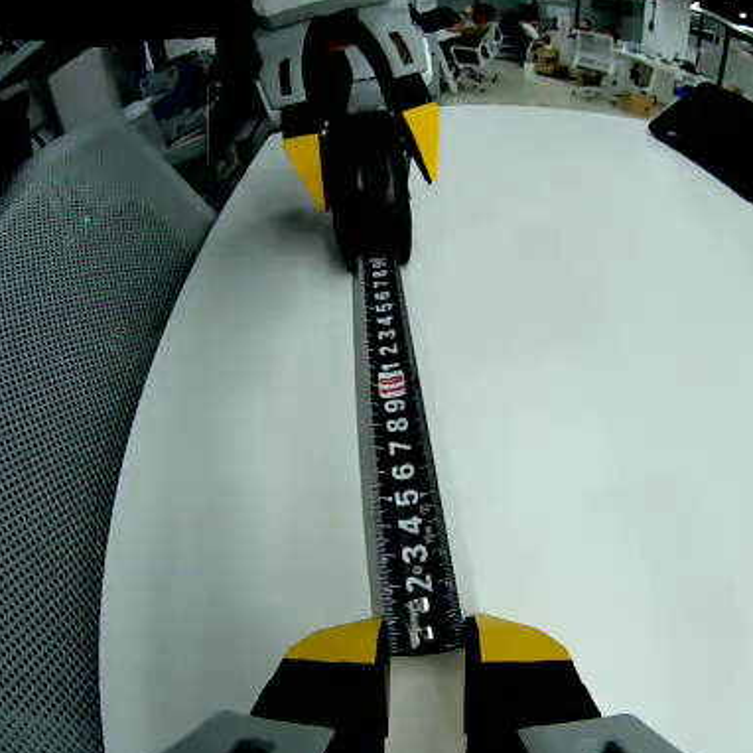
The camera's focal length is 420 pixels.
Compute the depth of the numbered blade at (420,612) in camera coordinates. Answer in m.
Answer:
It's about 0.114 meters away.
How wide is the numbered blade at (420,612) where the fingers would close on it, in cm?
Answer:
Approximately 2.5 centimeters.
